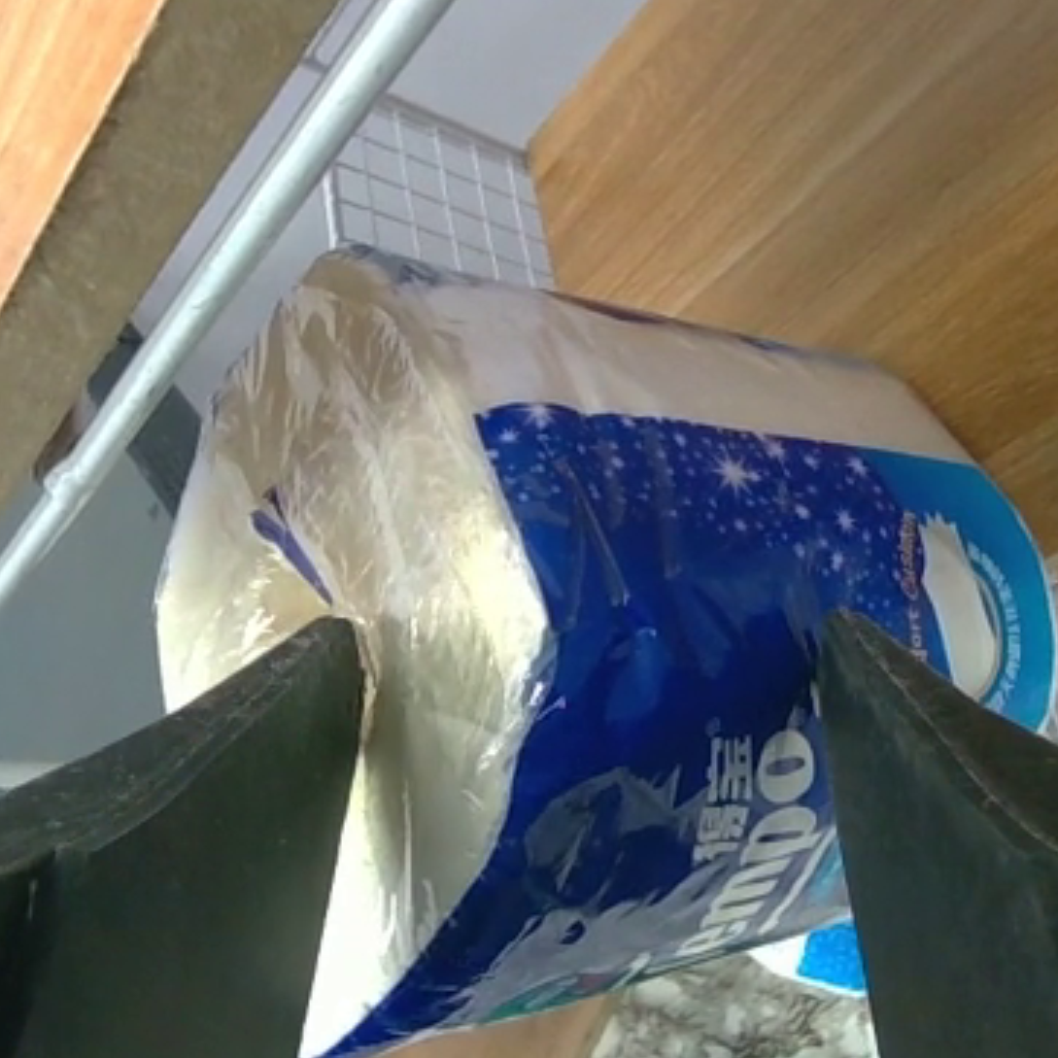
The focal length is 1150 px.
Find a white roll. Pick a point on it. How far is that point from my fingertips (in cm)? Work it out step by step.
Where the fingertips would meet: pixel (584, 644), depth ≈ 14.9 cm
White roll: pixel (587, 523), depth ≈ 12.9 cm
Ahead = object depth - fingertip depth = 12.9 - 14.9 = -2.0 cm
Right of the fingertips ≈ 0.1 cm
Down from the fingertips ≈ -1.6 cm
Total distance = √(ahead² + right² + down²) = √((-2.0)² + 0.1² + (-1.6)²) = 2.6 cm
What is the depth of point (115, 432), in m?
0.101
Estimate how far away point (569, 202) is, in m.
0.326
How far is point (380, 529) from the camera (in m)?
0.140
